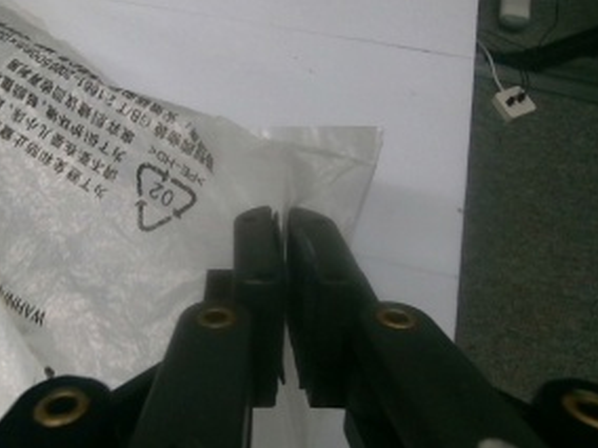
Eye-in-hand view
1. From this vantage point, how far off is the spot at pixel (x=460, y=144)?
19.8 cm
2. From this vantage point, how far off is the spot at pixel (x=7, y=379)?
13.1 cm
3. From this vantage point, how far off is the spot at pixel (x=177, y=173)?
16.4 cm
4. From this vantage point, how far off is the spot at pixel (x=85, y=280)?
15.3 cm
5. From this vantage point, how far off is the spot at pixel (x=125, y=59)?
19.9 cm
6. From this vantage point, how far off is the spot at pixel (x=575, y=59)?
118.8 cm
